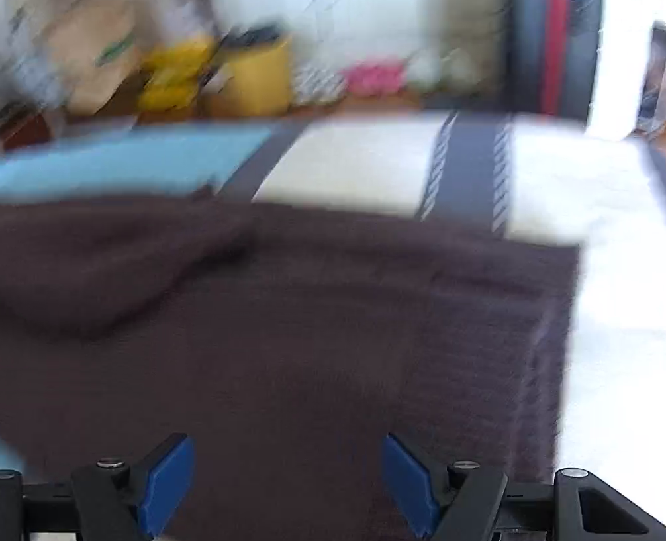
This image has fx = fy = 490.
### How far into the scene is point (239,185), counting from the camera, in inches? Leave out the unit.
15.2

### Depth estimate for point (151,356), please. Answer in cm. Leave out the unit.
25.1

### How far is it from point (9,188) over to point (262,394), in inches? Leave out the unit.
17.9

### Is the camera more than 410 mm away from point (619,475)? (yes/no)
No

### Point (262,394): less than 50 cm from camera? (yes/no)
Yes

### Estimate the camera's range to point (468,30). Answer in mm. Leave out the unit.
1625

